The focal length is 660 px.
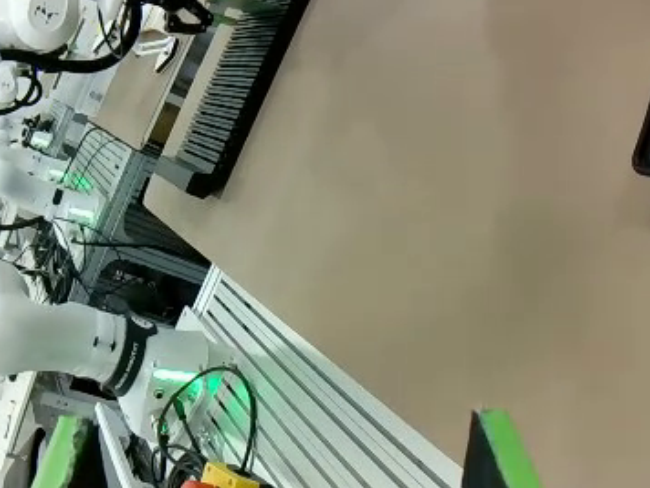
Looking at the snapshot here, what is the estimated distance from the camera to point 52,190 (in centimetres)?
203.0

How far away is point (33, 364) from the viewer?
2.960ft

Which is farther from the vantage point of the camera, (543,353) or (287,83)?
(287,83)

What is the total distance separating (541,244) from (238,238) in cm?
43.6

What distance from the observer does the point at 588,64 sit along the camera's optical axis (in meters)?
0.431

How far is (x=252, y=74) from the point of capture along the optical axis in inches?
33.81

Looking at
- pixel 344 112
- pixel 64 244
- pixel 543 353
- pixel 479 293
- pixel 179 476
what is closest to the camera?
pixel 543 353

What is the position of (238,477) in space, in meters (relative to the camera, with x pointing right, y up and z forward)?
(-0.105, -0.294, 0.787)

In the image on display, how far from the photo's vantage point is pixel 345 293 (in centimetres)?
57.8

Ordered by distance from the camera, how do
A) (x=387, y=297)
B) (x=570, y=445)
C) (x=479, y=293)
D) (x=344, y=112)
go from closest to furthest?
(x=570, y=445), (x=479, y=293), (x=387, y=297), (x=344, y=112)

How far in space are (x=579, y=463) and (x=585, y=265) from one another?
0.391 ft

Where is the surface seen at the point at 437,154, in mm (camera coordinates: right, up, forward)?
(94, 74, 538)

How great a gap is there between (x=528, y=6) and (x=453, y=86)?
0.315ft

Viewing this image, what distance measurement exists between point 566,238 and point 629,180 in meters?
0.055

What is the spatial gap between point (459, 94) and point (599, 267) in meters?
0.223

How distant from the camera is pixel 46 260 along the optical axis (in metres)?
2.262

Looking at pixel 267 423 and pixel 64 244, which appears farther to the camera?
pixel 64 244

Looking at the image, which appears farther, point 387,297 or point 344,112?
point 344,112

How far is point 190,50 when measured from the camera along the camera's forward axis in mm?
1879

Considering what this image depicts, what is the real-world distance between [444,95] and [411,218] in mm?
114

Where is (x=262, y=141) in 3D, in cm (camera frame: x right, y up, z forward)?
(-7.9, 13.0, 82.4)

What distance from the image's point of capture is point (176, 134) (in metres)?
1.094

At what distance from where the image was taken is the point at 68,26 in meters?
0.807
